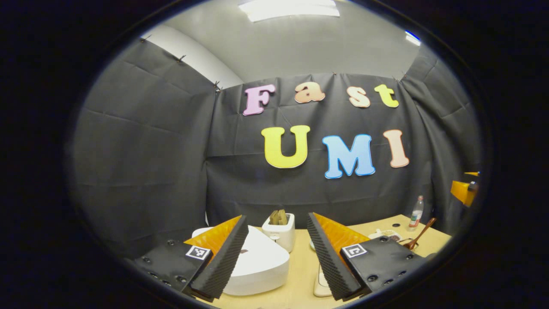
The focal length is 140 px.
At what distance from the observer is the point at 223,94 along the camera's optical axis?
130.0cm

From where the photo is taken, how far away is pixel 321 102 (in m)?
0.92

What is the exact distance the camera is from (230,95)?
1266 mm

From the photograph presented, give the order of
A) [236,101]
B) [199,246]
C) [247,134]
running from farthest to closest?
[236,101]
[247,134]
[199,246]

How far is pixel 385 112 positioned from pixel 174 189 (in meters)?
1.67

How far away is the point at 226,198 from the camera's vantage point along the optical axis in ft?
3.26

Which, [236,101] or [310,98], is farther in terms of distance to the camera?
[236,101]

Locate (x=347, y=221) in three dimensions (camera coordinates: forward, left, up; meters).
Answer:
(0.724, -0.473, -0.492)

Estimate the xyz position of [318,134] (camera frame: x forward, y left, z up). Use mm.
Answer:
(899, -296, 169)

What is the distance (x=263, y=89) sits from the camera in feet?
3.74

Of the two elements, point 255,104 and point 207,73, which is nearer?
point 255,104

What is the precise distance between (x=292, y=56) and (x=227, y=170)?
8.482 ft

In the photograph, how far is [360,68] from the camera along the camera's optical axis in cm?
180.0

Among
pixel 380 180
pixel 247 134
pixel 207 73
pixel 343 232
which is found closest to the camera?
pixel 343 232

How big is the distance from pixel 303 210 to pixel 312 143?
518 mm

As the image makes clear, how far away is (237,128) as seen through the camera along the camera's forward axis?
1130 millimetres

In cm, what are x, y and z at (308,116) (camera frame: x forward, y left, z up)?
(93.8, -23.4, 32.7)

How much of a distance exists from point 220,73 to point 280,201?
110.44 inches

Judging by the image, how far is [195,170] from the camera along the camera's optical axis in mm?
992

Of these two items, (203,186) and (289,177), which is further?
(203,186)

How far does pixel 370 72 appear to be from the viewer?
1809 mm

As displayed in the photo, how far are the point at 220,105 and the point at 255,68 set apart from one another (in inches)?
79.05

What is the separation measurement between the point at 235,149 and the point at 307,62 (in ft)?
8.15
